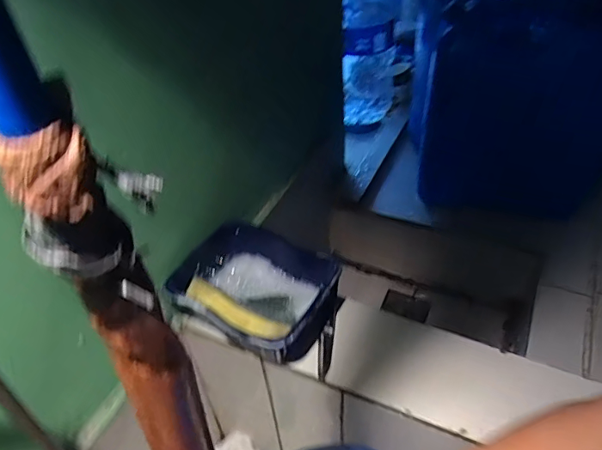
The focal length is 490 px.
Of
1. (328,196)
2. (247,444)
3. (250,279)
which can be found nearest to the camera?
(250,279)

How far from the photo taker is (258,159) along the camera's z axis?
3.451 feet

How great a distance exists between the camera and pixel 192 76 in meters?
0.954

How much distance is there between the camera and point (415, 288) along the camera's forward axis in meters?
1.183

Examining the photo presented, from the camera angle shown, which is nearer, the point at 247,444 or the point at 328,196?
the point at 247,444

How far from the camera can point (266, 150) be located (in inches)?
40.91

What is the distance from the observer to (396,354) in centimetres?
62.8

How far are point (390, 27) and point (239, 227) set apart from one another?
715 mm

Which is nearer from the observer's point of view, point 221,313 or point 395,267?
point 221,313

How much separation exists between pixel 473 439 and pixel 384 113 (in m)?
0.977

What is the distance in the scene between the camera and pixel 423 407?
0.585 metres

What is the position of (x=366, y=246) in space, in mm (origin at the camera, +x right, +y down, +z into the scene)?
(162, 54, 1196)

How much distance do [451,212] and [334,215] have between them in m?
0.267

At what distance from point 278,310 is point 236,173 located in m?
0.498

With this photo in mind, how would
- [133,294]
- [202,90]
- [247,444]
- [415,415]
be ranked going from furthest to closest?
[202,90] > [247,444] > [415,415] > [133,294]

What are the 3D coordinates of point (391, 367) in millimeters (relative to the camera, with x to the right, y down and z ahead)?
(115, 182, 616)

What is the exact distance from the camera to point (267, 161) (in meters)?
1.058

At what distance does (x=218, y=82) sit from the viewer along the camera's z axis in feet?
3.130

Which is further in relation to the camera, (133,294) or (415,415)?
(415,415)

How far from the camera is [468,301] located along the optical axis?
1.181 meters

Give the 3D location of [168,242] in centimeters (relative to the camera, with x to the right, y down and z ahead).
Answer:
(-30.0, 4.0, 110.0)

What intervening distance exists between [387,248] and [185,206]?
1.597 feet

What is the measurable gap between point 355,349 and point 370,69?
0.861 metres
